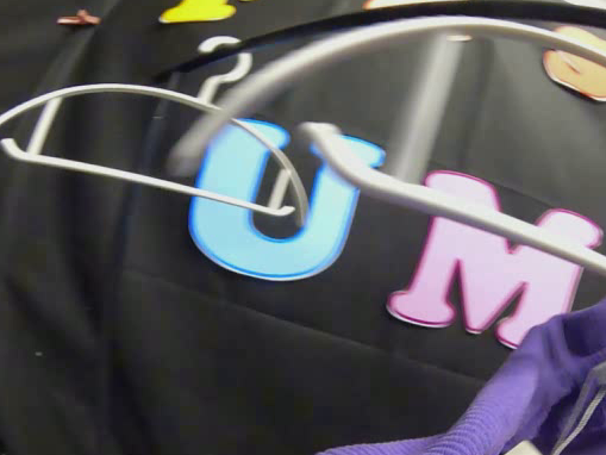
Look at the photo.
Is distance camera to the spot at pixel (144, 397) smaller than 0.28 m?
Nope.
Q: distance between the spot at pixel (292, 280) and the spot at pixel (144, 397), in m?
0.412 m.
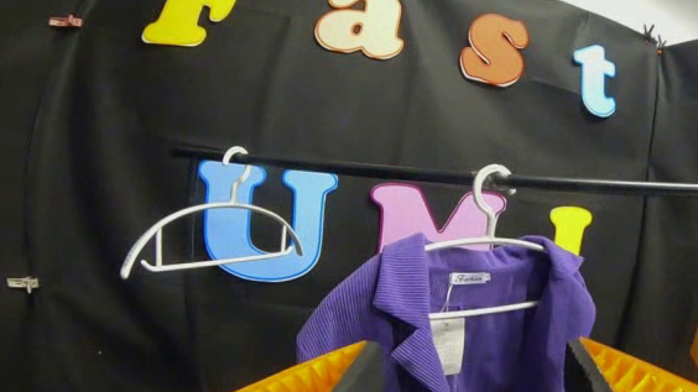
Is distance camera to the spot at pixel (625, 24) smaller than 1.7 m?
Yep.
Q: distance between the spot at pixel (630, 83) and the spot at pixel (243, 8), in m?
1.156 m.
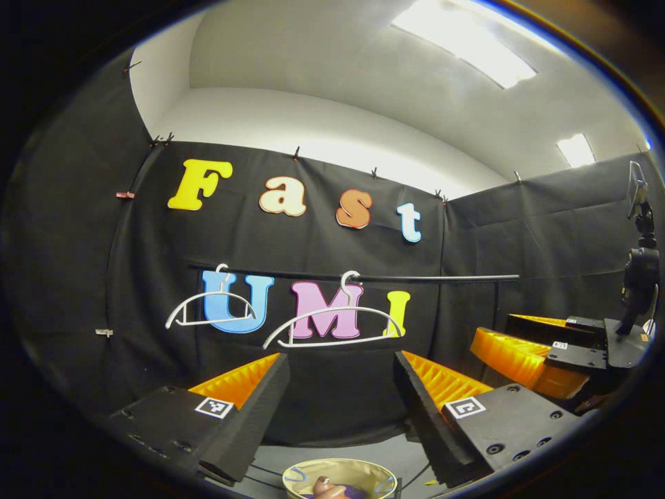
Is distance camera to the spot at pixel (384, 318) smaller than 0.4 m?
Nope.
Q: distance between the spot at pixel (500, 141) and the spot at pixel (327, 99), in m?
2.053 m.
